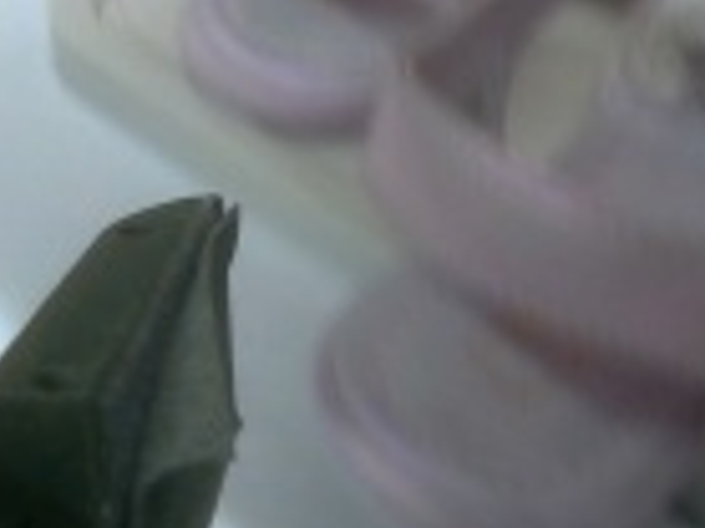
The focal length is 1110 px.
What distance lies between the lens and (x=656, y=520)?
178mm

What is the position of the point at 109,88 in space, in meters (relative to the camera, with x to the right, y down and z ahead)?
(-0.050, -0.036, 0.229)

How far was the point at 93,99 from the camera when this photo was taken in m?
0.234

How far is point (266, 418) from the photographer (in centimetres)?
18.7

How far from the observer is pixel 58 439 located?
7.1cm

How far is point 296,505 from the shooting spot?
177 mm

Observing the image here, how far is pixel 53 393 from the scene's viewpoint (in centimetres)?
7.1

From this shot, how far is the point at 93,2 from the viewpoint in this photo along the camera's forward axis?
240 millimetres

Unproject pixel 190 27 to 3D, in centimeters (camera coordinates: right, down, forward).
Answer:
(-3.2, -4.7, 22.0)

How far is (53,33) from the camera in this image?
237 millimetres

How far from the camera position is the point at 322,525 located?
0.175m
